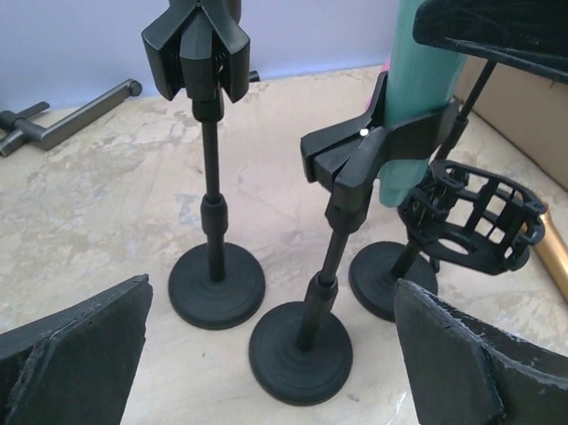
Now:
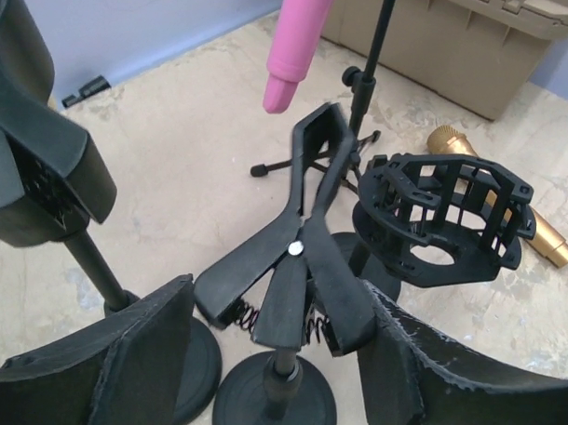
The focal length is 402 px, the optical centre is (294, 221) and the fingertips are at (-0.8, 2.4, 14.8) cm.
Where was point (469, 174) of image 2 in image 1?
[507, 196]
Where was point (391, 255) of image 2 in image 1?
[418, 227]
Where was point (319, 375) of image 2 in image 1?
[345, 334]
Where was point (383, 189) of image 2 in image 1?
[427, 175]
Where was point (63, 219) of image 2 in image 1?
[216, 91]
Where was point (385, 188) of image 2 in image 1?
[428, 175]
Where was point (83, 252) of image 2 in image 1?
[211, 142]
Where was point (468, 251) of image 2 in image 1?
[484, 253]
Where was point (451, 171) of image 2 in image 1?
[489, 186]
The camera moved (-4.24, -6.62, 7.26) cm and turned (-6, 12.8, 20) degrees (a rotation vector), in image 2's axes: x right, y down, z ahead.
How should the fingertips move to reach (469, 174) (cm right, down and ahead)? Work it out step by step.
Match in image 1: (507, 196)
Lens distortion: small
With the camera's turn undone = (507, 196) rotated by (6, -12.8, -20) degrees = (381, 105)
Shift in x = 381 - 469 = -88 px
Pixels from centre = 381 - 294 = 87 px
Depth = (focal length * move right - pixels from centre * move ahead) / shift = (402 * (-4.24) - 87 * 7.26) / (-88) = (-1704.48 - 631.62) / (-88) = -2336.1 / (-88) = 26.5 cm
Right of the camera = (x - centre x) * depth / focal length = (469 - 294) * 26.5 / 402 = 11.5 cm
Down from the camera = (y - centre y) * depth / focal length = (174 - 221) * 26.5 / 402 = -3.1 cm
From the fingertips = (right, down, depth) - fingertips = (11.5, -3.1, 26.5) - (-0.8, 2.4, 14.8) = (12.3, -5.5, 11.7) cm
Between the fingers? no
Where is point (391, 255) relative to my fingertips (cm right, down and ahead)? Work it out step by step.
Match in image 1: (418, 227)
Lens distortion: small
With the camera's turn undone = (418, 227) rotated by (6, -12.8, -20) degrees = (314, 160)
Shift in y = 160 - 255 = -95 px
Pixels from centre = 160 - 221 = -61 px
Depth = (focal length * move down - pixels from centre * move ahead) / shift = (402 * (-6.62) - (-61) * 7.26) / (-95) = (-2661.24 - (-442.86)) / (-95) = -2218.38 / (-95) = 23.4 cm
Right of the camera = (x - centre x) * depth / focal length = (391 - 294) * 23.4 / 402 = 5.6 cm
Down from the camera = (y - centre y) * depth / focal length = (255 - 221) * 23.4 / 402 = 2.0 cm
From the fingertips = (right, down, depth) - fingertips = (5.6, 2.0, 23.4) - (-0.8, 2.4, 14.8) = (6.4, -0.4, 8.6) cm
Between the fingers? no
